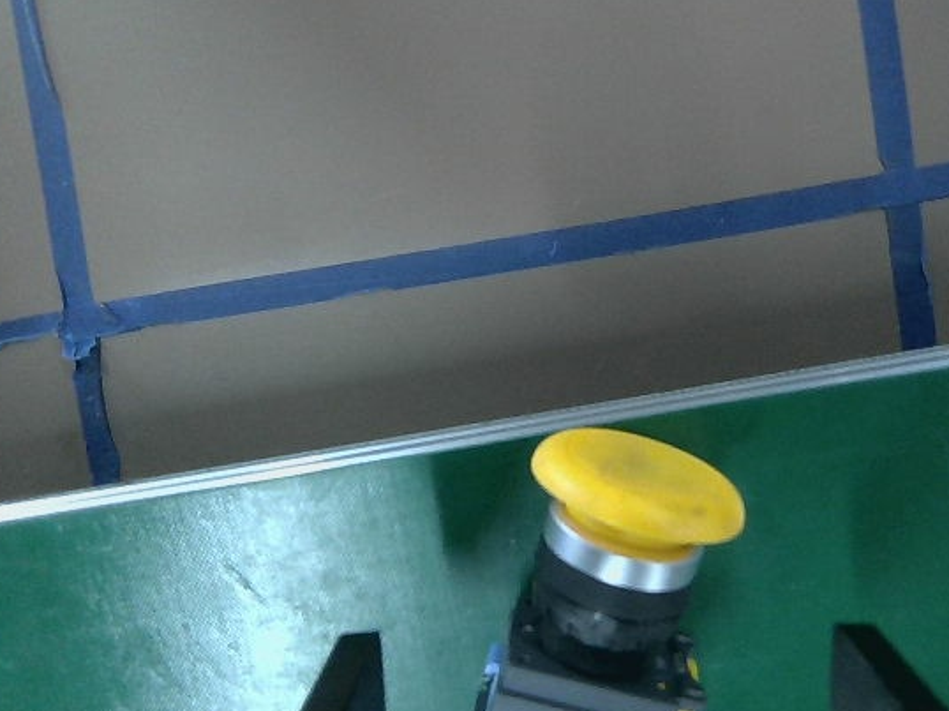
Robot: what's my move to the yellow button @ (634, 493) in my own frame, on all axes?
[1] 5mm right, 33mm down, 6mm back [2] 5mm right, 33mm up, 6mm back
2

